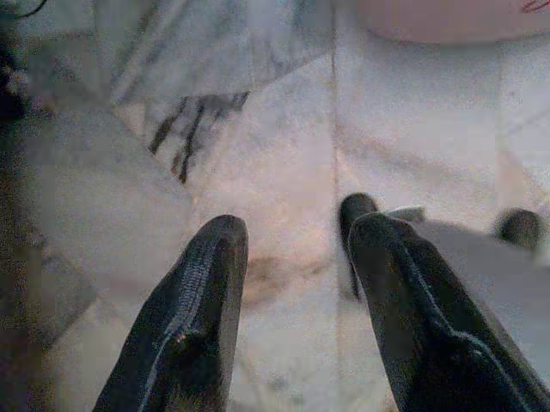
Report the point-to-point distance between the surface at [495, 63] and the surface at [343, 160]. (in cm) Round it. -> About 29cm apart.
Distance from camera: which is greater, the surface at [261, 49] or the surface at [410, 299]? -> That's the surface at [261, 49].
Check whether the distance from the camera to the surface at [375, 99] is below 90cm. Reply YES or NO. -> YES
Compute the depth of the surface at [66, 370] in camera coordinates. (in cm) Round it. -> Approximately 74cm.
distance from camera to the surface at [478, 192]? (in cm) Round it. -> 59cm or so.
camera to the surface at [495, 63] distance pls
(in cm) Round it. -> 57cm from the camera.
